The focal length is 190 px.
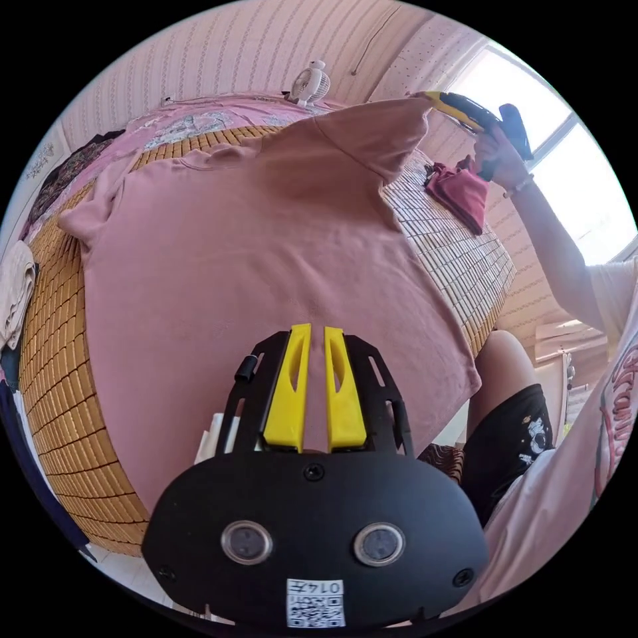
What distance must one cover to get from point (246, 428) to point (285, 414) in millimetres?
16

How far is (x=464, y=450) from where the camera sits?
0.28 metres

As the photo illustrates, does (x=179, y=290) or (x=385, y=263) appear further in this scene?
(x=385, y=263)

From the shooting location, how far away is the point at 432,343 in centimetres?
26.4

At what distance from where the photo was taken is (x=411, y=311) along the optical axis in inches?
10.50

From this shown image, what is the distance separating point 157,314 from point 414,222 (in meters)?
0.51

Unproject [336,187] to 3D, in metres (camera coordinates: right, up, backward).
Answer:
(0.025, 0.260, -0.294)

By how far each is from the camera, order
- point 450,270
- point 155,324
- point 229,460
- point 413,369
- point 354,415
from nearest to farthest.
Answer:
point 229,460
point 354,415
point 155,324
point 413,369
point 450,270

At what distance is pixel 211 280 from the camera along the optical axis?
19.1cm

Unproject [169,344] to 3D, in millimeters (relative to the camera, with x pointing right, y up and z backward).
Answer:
(-163, -20, -157)

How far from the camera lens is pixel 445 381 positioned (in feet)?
0.84

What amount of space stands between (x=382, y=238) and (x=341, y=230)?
7.8 centimetres

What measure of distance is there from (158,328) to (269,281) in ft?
0.46

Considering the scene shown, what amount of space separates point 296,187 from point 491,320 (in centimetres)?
58.1

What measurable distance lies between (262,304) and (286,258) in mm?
70

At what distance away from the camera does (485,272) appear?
18.03 inches

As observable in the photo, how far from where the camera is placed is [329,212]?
281 mm

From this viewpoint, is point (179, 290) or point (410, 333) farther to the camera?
point (410, 333)

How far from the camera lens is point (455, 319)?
0.975ft

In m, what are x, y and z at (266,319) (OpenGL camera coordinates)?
(-0.063, 0.007, -0.198)

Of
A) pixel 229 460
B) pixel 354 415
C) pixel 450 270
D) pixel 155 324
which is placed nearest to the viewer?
pixel 229 460

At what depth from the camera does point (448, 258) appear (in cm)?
38.2
